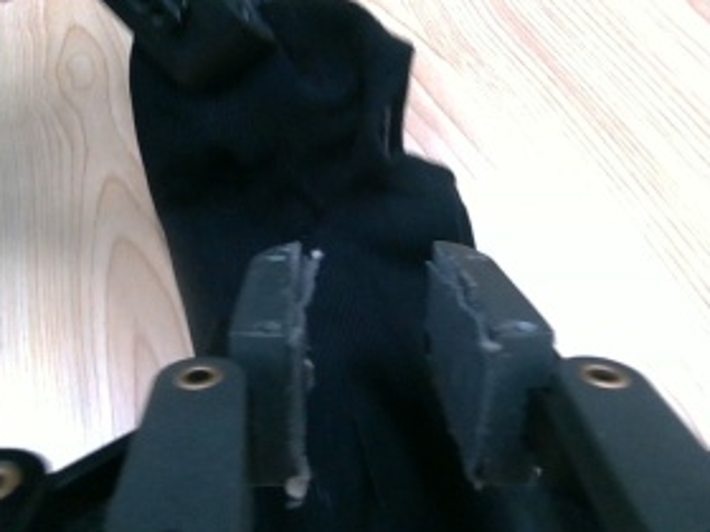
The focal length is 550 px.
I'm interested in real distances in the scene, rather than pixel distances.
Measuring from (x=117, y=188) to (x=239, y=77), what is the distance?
9.6 cm

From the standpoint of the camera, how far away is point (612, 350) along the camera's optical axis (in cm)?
14.8

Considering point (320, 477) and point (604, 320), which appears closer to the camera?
point (320, 477)

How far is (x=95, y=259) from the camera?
0.589 ft

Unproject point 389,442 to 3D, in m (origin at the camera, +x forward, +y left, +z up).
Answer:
(0.130, -0.008, -0.041)

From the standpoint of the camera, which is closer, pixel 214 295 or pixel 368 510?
pixel 368 510

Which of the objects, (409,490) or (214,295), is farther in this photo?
(214,295)

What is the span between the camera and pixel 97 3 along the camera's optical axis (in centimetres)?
24.5

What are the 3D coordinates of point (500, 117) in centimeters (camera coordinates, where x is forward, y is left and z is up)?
(19.0, -4.9, 5.0)

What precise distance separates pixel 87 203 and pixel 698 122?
0.206 meters

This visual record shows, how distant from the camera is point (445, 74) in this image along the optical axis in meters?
0.202

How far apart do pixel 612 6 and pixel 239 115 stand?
0.157 metres

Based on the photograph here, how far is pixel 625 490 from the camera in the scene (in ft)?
0.167

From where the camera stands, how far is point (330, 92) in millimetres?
135

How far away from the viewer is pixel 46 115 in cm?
21.5

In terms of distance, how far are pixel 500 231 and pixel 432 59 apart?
7.8 centimetres

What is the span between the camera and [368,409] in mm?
136

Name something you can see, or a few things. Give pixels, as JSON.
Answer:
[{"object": "sock", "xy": [320, 186]}]
